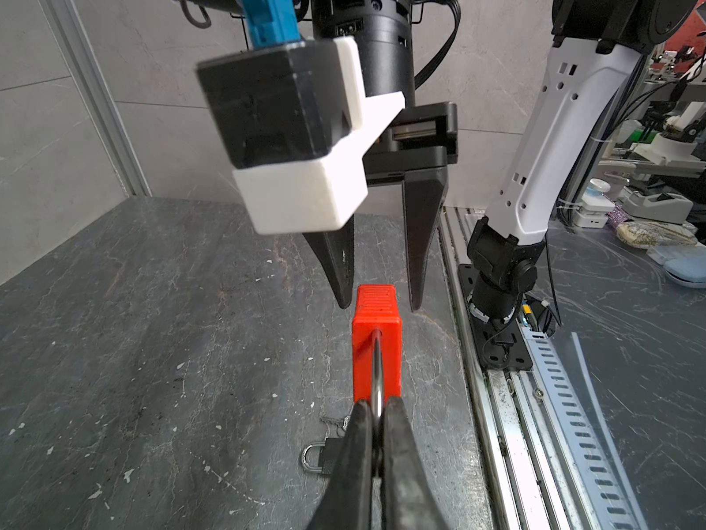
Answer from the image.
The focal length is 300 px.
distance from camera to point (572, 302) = 18.6 inches.
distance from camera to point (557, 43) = 10.4 inches.
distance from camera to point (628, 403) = 13.7 inches.
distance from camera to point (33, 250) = 22.3 inches.
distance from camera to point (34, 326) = 17.8 inches.
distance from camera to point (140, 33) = 23.0 inches.
